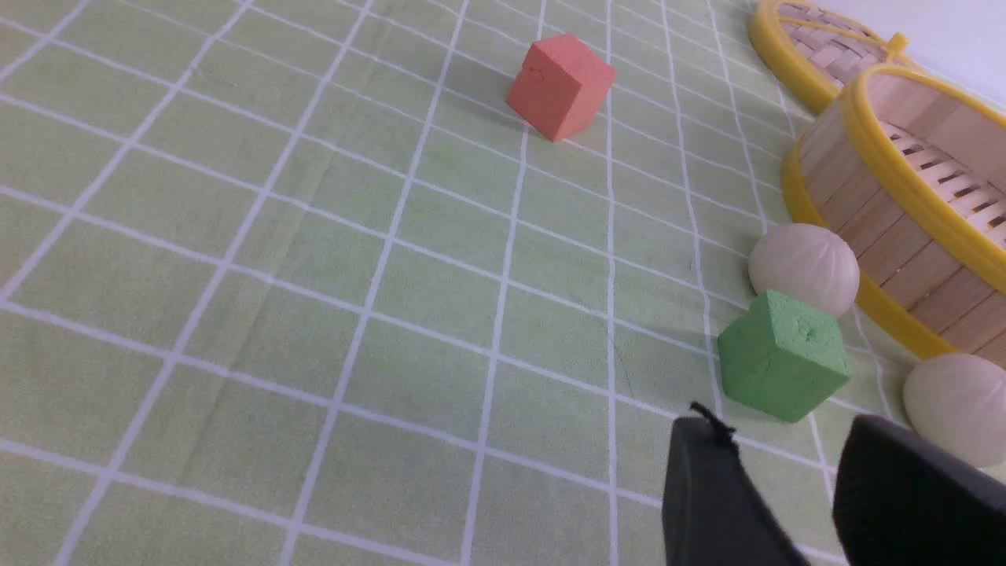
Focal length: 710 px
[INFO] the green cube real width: 2.0 inches.
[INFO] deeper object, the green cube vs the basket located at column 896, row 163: The basket.
